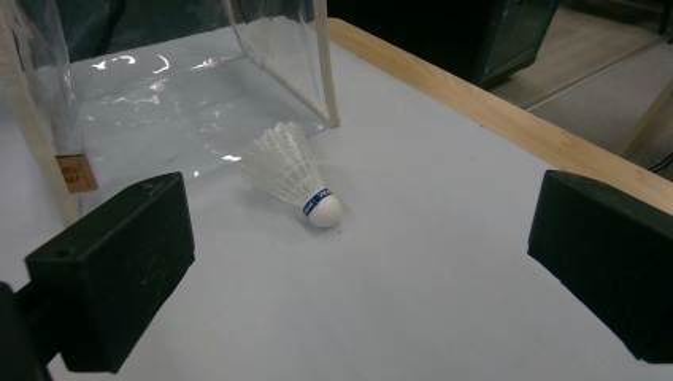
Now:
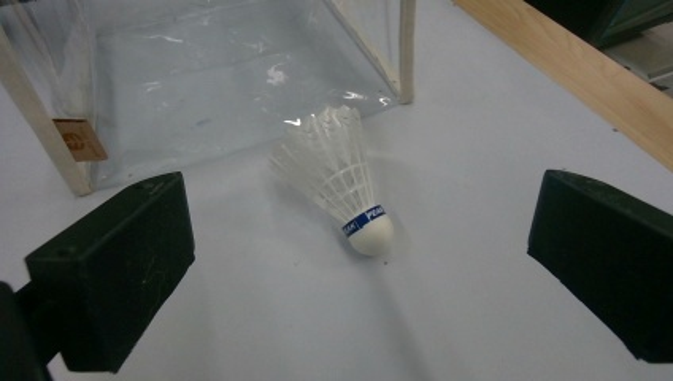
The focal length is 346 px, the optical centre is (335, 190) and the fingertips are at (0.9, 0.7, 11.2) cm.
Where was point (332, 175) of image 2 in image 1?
[290, 169]
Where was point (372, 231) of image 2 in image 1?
[325, 206]
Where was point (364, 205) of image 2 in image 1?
[316, 189]
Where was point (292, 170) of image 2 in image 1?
[259, 171]
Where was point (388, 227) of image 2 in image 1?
[336, 204]
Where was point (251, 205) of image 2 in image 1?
[226, 210]
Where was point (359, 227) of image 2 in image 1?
[315, 205]
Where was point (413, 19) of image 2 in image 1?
[330, 65]
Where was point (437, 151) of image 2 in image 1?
[364, 155]
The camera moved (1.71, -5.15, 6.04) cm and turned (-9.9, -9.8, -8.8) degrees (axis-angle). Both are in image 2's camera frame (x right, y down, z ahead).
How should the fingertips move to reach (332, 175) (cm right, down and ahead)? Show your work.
Match in image 1: (290, 169)
Lens distortion: small
Without the rotation = (290, 169) rotated by (9.9, 9.8, 8.8) degrees = (357, 106)
Shift in y = 106 − 175 = -69 px
Pixels from centre = 106 − 190 = -84 px
Depth = (focal length × move down − pixels from centre × move ahead) / shift = (346 × (-5.15) − (-84) × 6.04) / (-69) = (-1781.9 − (-507.36)) / (-69) = -1274.54 / (-69) = 18.5 cm
Right of the camera = (x − centre x) × depth / focal length = (332 − 335) × 18.5 / 346 = -0.2 cm
Down from the camera = (y − centre y) × depth / focal length = (175 − 190) × 18.5 / 346 = -0.8 cm
Offset = (right, down, depth) − fingertips = (-0.2, -0.8, 18.5) − (0.9, 0.7, 11.2) = (-1.1, -1.5, 7.3) cm
Between the fingers? no
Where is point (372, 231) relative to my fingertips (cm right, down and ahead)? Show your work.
Match in image 1: (325, 206)
Lens distortion: small
Without the rotation = (325, 206) rotated by (9.9, 9.8, 8.8) degrees = (387, 149)
Shift in y = 149 − 231 = -82 px
Pixels from centre = 149 − 190 = -41 px
Depth = (focal length × move down − pixels from centre × move ahead) / shift = (346 × (-5.15) − (-41) × 6.04) / (-82) = (-1781.9 − (-247.64)) / (-82) = -1534.26 / (-82) = 18.7 cm
Right of the camera = (x − centre x) × depth / focal length = (372 − 335) × 18.7 / 346 = 2.0 cm
Down from the camera = (y − centre y) × depth / focal length = (231 − 190) × 18.7 / 346 = 2.2 cm
Offset = (right, down, depth) − fingertips = (2.0, 2.2, 18.7) − (0.9, 0.7, 11.2) = (1.1, 1.5, 7.5) cm
Between the fingers? no
